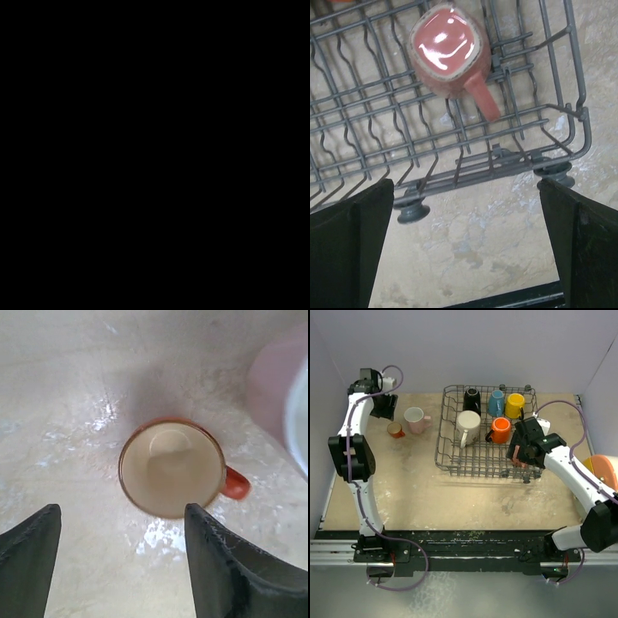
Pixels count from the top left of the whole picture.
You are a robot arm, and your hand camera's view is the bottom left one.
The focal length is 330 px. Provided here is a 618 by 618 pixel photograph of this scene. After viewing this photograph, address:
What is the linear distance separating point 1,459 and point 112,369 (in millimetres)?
115

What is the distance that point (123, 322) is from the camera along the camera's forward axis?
0.228 m

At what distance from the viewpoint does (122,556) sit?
0.289 meters

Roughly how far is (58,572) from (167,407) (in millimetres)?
176

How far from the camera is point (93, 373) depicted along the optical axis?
0.239m

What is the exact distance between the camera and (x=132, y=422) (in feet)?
0.821

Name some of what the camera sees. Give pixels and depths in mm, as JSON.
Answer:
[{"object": "small orange cup", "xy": [171, 467], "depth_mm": 205}]

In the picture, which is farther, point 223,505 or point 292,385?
point 223,505

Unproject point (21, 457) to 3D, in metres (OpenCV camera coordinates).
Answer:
(-0.106, -0.005, 0.262)

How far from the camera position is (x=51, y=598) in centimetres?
30.7

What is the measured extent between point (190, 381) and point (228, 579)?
18.3 centimetres

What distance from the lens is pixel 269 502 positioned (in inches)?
10.57

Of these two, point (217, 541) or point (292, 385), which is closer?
point (217, 541)

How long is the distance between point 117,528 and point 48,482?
2.69 inches

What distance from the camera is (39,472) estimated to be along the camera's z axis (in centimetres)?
26.6

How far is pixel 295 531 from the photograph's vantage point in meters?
0.276

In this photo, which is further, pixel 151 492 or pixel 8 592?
pixel 151 492

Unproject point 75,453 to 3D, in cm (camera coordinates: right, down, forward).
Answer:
(-6.1, -0.8, 26.0)
